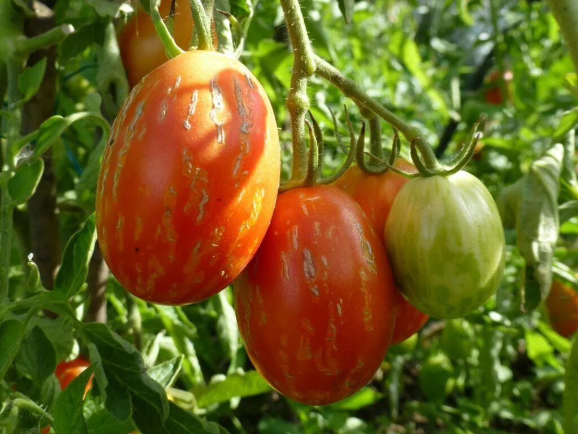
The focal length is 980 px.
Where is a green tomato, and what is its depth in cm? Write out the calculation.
Location: (446, 244)
Endpoints: (438, 176), (452, 317)
Apparent span = √((452 − 438)² + (317 − 176)²) = 142 px
True span ≈ 4.2 cm
Distance = focal length × true span / apparent span = 980 × 4.2 / 142 = 29.0 cm
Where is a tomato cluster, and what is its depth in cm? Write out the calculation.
Location: (287, 238)
Endpoints: (113, 131), (463, 313)
Apparent span = √((463 − 113)² + (313 − 131)²) = 394 px
True span ≈ 11.1 cm
Distance = focal length × true span / apparent span = 980 × 11.1 / 394 = 27.6 cm
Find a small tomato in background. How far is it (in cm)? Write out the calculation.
Location: (378, 214)
Endpoints: (359, 167), (409, 335)
Apparent span = √((409 − 359)² + (335 − 167)²) = 175 px
True span ≈ 5.7 cm
Distance = focal length × true span / apparent span = 980 × 5.7 / 175 = 31.9 cm
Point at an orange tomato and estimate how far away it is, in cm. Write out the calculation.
Location: (188, 179)
Endpoints: (158, 303), (217, 52)
Apparent span = √((217 − 158)² + (303 − 52)²) = 258 px
True span ≈ 6.7 cm
Distance = focal length × true span / apparent span = 980 × 6.7 / 258 = 25.4 cm
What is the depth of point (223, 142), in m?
0.254
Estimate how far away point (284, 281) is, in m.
0.275
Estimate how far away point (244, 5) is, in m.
0.317
